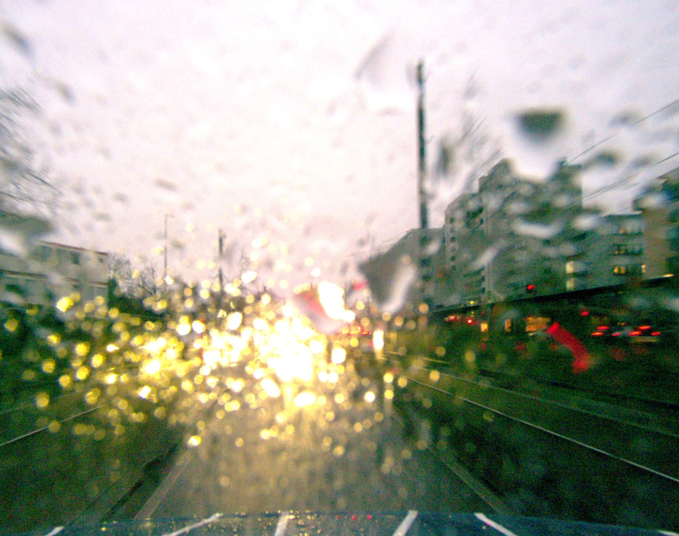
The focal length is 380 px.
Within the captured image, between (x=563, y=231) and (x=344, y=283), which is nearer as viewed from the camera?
(x=344, y=283)

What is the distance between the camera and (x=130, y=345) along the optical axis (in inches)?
234

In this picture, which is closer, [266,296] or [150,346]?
[150,346]

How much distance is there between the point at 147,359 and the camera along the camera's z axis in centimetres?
667

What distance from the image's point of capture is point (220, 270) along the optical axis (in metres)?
14.9

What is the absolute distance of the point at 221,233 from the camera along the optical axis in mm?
15235

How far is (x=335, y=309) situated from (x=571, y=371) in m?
39.1

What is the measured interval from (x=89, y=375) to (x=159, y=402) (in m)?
2.24

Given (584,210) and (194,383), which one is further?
(584,210)

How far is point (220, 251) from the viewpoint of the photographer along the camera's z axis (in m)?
15.1

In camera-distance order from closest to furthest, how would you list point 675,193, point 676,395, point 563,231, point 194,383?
1. point 676,395
2. point 194,383
3. point 675,193
4. point 563,231

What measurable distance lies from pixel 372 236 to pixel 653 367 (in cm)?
1119

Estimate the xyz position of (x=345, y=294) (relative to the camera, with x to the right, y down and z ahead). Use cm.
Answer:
(27, 206, 2871)

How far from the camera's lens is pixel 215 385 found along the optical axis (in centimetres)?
935

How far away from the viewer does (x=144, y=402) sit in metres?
5.85

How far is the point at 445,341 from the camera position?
20.9 feet

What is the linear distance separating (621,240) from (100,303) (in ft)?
271

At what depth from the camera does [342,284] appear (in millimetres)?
28693

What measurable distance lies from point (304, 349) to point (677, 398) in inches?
1040

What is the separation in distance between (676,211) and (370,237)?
3771cm

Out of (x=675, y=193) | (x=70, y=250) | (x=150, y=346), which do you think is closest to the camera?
(x=150, y=346)

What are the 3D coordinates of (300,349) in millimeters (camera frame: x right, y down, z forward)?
(-3533, 6938, 31591)

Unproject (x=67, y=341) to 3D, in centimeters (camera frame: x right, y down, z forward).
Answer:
(-343, 89, 425)
